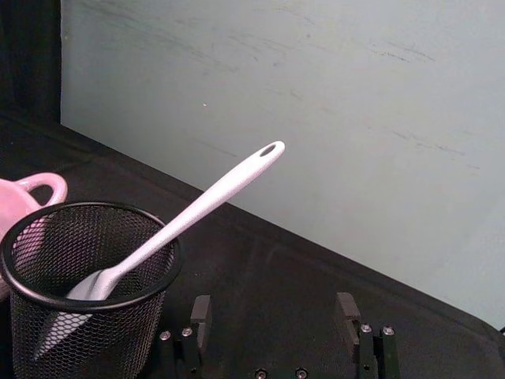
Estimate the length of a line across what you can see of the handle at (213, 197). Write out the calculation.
True size ≈ 13.6 cm
Edges: (118, 272), (283, 143)
Apparent size = √((283 − 118)² + (272 − 143)²) = 209 px
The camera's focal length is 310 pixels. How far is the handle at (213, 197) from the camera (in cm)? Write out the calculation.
Distance = focal length × true size ÷ apparent size = 310 × 13.6 ÷ 209 = 20.2 cm
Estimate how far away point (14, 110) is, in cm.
48.6
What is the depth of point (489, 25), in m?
0.53
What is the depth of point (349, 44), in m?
0.60
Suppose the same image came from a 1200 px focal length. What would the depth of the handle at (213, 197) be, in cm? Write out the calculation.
Distance = focal length × true size ÷ apparent size = 1200 × 13.6 ÷ 209 = 78.1 cm
